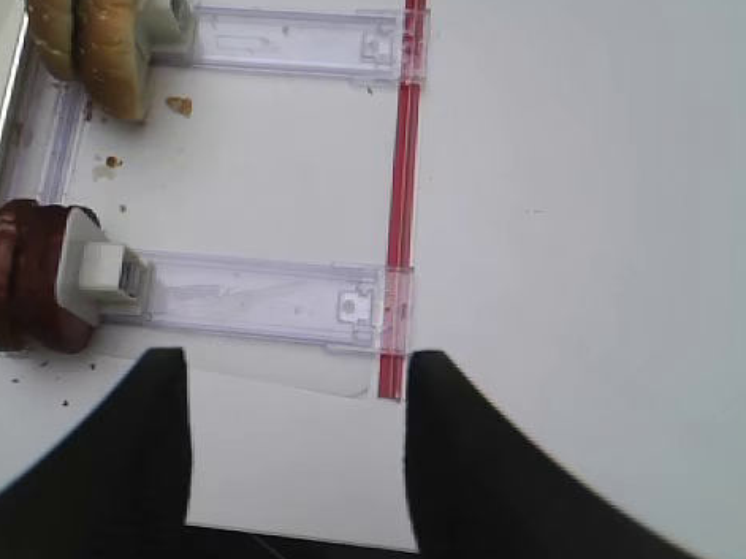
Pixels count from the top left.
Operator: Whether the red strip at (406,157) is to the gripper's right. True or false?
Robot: True.
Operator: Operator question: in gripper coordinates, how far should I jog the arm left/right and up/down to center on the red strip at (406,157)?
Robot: 5.2 cm right and 4.2 cm down.
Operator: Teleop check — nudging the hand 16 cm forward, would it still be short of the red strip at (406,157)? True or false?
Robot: True.
